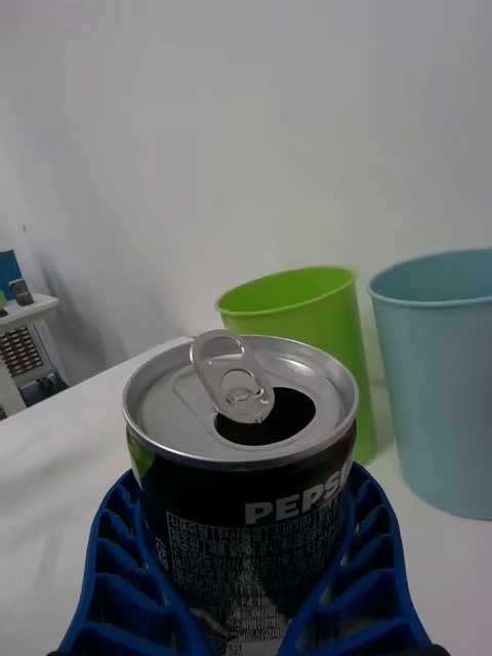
### Q: distance between pixel (157, 274) and pixel (145, 156)? Report lengths in centimeters.
30.7 cm

### distance camera pixel (91, 113)
Report lengths in centimeters.
101.7 cm

### Find the distance between pixel (157, 274) and the camera. Report lengths in centimeters.
110.0 cm

### Is pixel (233, 310) further back in the scene than pixel (145, 156)? Answer yes or no.
no

### At what distance from the camera does pixel (207, 29) appear? Report lengths in centimeters.
62.7 cm

### Estimate the camera's range to pixel (353, 170). Report lengths in centimeters.
53.4 cm

